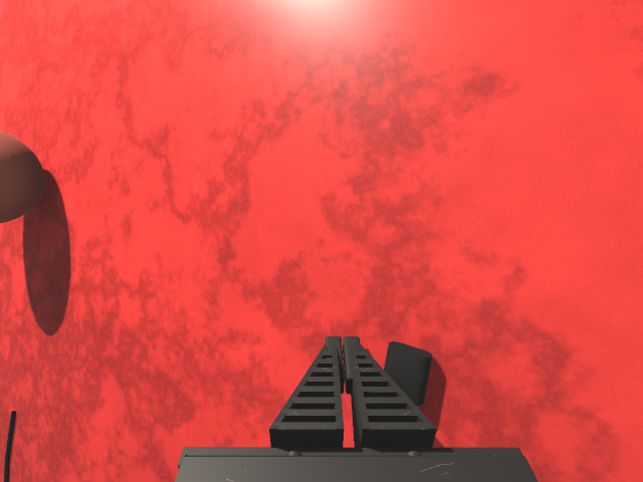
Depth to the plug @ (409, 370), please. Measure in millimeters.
133 millimetres
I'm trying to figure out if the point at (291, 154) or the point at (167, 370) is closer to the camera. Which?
the point at (291, 154)
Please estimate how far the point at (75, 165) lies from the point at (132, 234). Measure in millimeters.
88 millimetres
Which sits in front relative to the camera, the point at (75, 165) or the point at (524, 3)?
the point at (524, 3)
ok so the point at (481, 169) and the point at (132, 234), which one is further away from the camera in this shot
the point at (132, 234)
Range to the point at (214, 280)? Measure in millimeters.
193 millimetres
